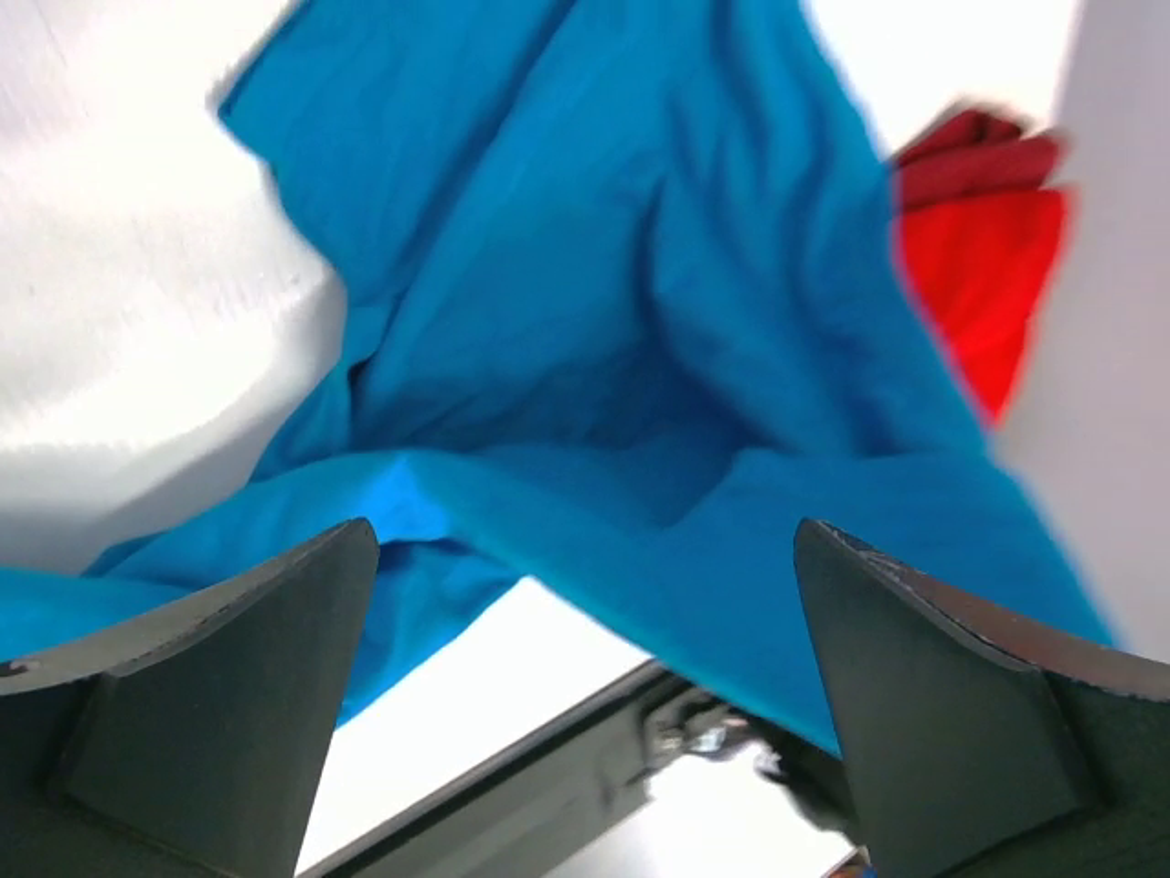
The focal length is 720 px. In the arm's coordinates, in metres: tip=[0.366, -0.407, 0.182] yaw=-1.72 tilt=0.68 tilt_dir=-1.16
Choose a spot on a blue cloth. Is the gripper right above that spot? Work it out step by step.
Blue cloth: at (640, 348)
Where the gripper would land: (335, 308)
Offset right in the picture ≈ 0.142 m
Offset up in the picture ≈ -0.049 m
Picture right, in the arm's axes = (cos(yaw), sin(yaw)) = (cos(-1.72), sin(-1.72)) = (-0.149, -0.989)
Picture up, in the arm's axes = (-sin(yaw), cos(yaw)) = (0.989, -0.149)
Move = offset right × picture right + offset up × picture up = 0.142 × (-0.149, -0.989) + (-0.049) × (0.989, -0.149) = (-0.070, -0.133) m
New position = tip + move = (0.366, -0.407) + (-0.070, -0.133) = (0.296, -0.540) m
Length of the move = √((-0.070)² + (-0.133)²) = 0.150 m
Lined up (within 0.02 m)? 0.150 ≥ 0.02, so no
